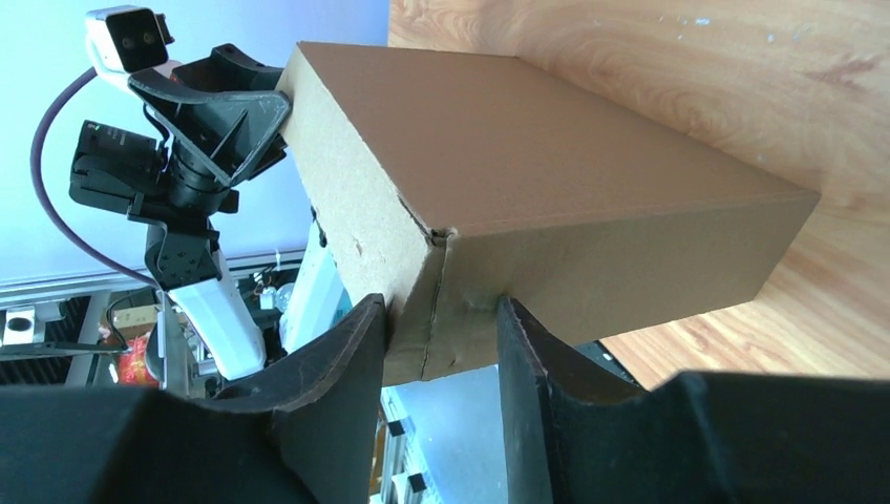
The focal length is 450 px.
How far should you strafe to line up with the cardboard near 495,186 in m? right by 0.024
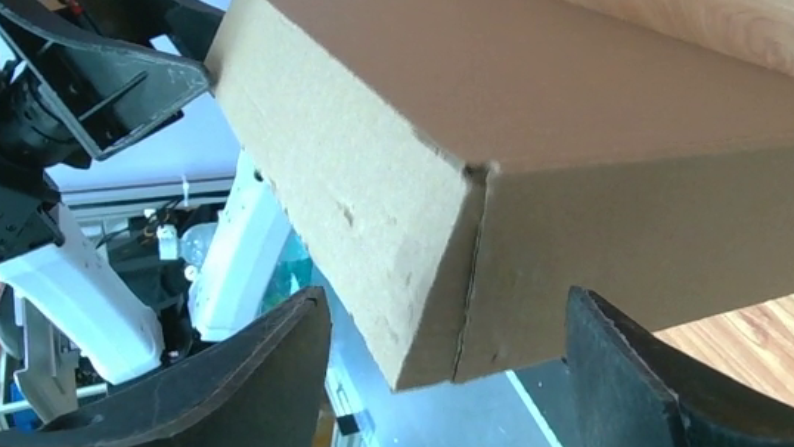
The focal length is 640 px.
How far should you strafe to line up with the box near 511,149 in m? right by 0.022
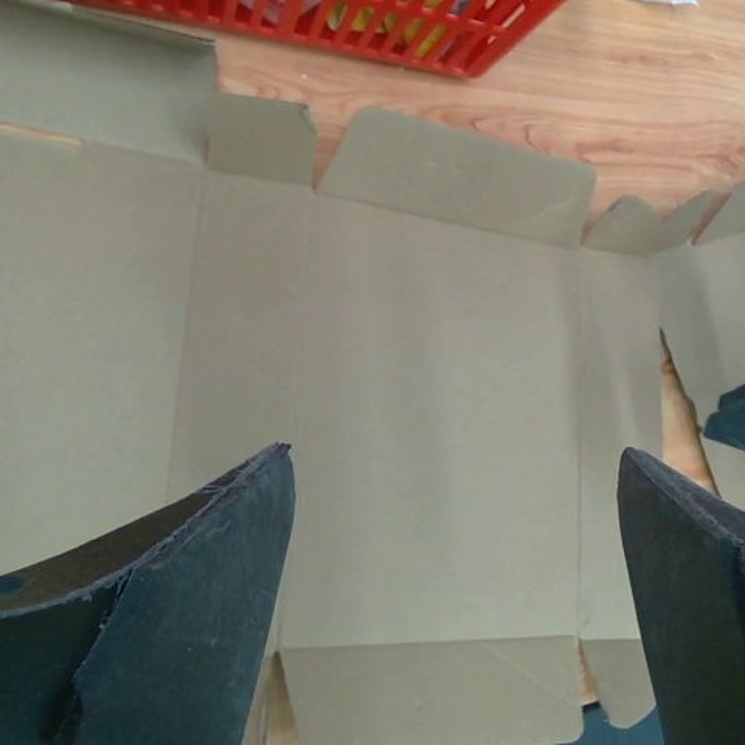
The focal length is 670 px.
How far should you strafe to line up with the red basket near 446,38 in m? left by 0.008
